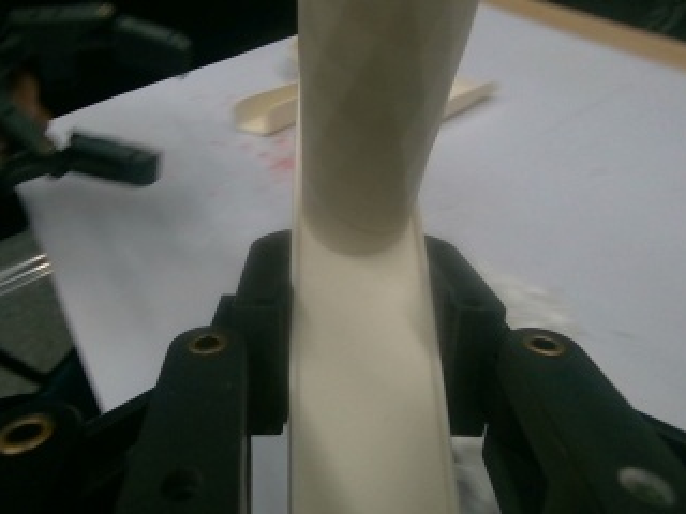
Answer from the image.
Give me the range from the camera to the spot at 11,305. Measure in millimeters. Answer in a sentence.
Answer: From where the picture was taken, the spot at 11,305 is about 1082 mm away.
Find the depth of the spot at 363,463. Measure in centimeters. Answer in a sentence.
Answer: The depth of the spot at 363,463 is 7.3 cm.
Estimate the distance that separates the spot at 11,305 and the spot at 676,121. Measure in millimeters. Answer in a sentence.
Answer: The estimated distance from the spot at 676,121 to the spot at 11,305 is 1298 mm.
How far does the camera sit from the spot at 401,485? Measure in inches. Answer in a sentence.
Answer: The z-distance from the camera to the spot at 401,485 is 2.8 in.
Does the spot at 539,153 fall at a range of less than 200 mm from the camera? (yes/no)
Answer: no
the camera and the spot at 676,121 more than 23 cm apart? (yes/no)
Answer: yes
